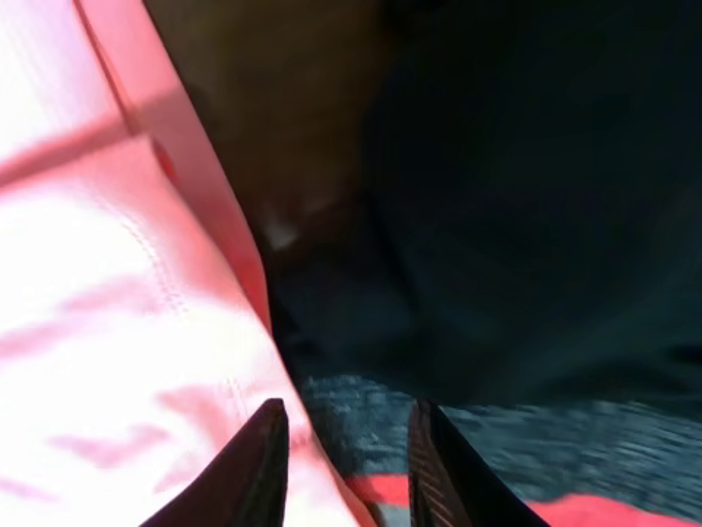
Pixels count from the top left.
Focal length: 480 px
**Question:** wrist camera vertical offset from the tool axis to the dark garment at pixel (578, 261)
Answer in mm.
**Answer:** up by 23

**Question:** Along the approach vector, what's the offset from the TCP to the dark garment at pixel (578, 261) (mm)? Just the number.
**Answer:** 33

**Question:** Is the target, the pink cloth at pixel (41, 94), left or right of where the fingers are?
**Answer:** left

**Question:** The pink cloth at pixel (41, 94): how far in front of the fingers, along the direction the hand points (mm)? Just the number.
**Answer:** 53

